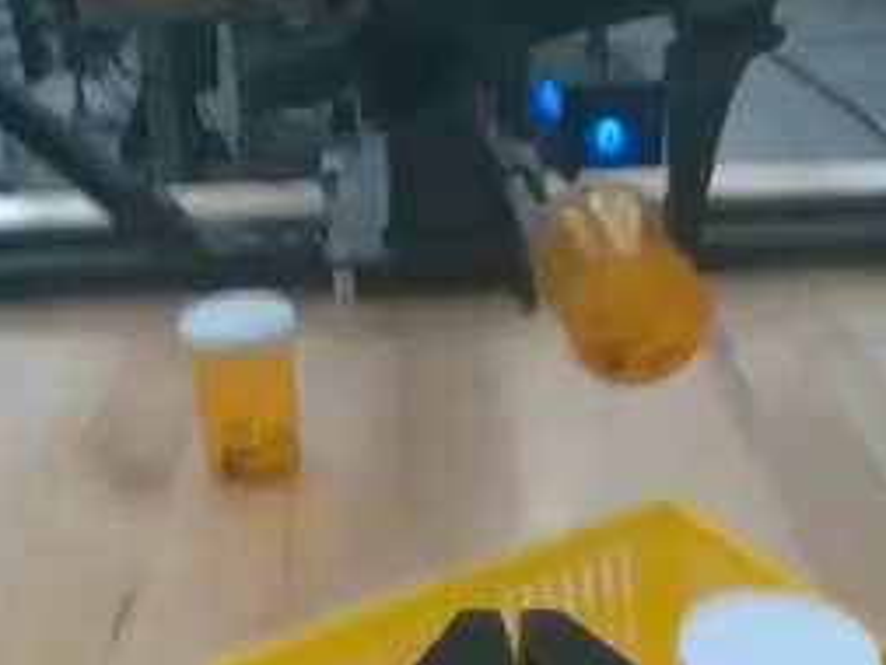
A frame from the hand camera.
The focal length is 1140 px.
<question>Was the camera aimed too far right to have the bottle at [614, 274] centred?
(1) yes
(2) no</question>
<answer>(2)</answer>
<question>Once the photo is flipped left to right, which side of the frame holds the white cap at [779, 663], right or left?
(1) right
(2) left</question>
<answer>(2)</answer>
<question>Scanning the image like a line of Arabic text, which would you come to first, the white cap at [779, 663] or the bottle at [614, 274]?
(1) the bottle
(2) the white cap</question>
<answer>(2)</answer>
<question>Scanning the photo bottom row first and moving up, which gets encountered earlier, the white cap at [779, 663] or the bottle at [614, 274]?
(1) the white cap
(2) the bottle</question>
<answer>(1)</answer>
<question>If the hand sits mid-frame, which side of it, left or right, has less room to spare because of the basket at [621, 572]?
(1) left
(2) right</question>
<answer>(2)</answer>
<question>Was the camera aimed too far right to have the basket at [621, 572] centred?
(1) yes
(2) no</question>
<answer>(2)</answer>
